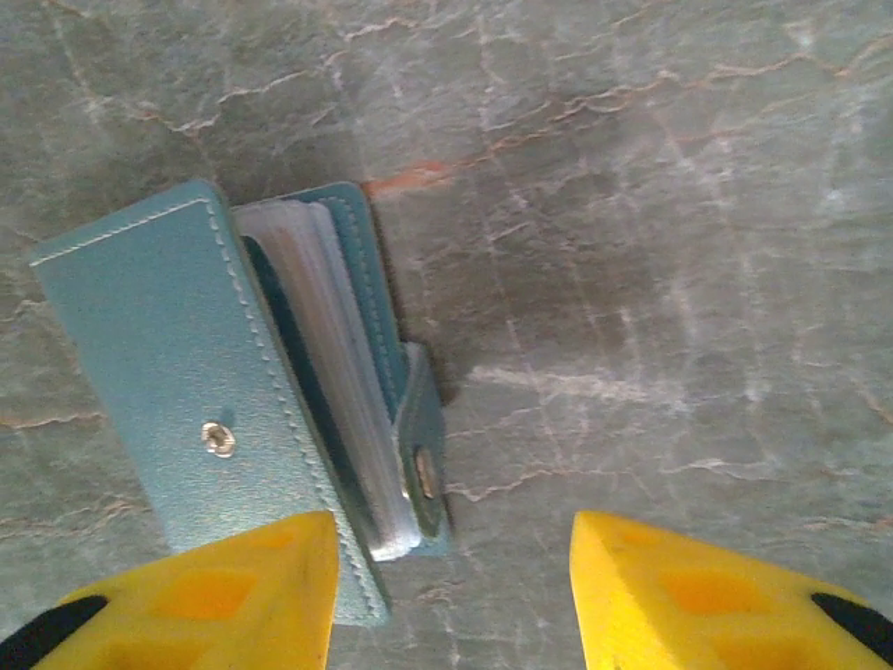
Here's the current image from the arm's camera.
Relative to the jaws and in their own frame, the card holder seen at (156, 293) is 0.061 metres left, 0.031 metres up and 0.035 metres forward.
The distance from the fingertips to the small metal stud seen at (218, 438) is 0.059 metres.
